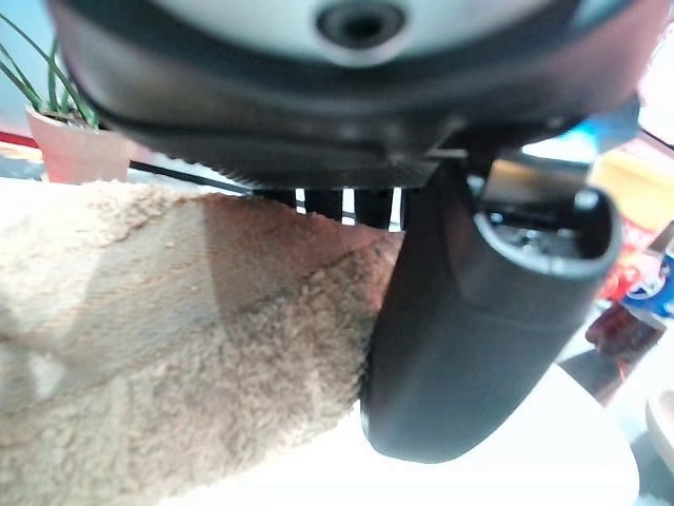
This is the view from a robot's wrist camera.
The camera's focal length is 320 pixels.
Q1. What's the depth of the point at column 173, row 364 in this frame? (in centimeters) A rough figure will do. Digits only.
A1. 9

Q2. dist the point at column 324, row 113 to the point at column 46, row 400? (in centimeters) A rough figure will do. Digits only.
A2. 10

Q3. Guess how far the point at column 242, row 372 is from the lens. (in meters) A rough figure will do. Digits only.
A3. 0.09

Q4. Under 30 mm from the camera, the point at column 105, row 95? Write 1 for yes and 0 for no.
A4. 0

